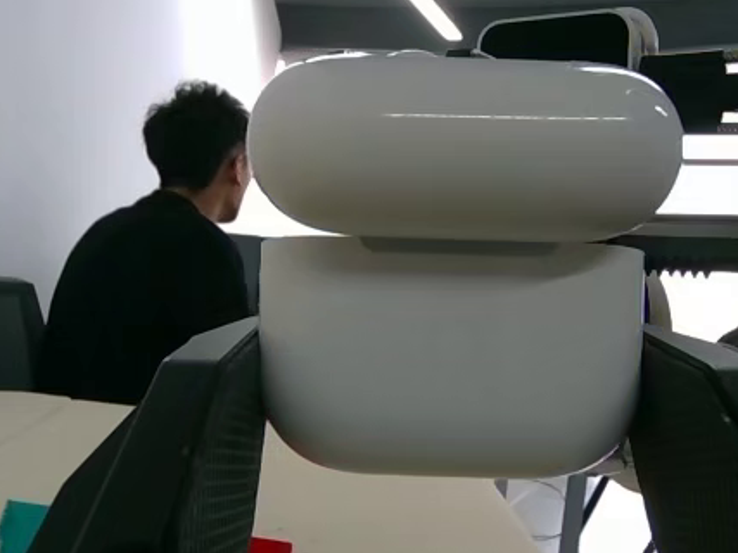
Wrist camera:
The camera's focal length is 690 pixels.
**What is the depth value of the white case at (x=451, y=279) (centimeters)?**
I'd say 8.7 cm.

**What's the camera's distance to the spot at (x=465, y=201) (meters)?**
0.076 m from the camera.

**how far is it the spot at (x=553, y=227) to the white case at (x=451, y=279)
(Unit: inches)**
About 0.6 in apart.

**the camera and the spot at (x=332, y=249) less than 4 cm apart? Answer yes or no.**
No.

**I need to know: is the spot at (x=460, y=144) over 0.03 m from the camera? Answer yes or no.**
Yes.

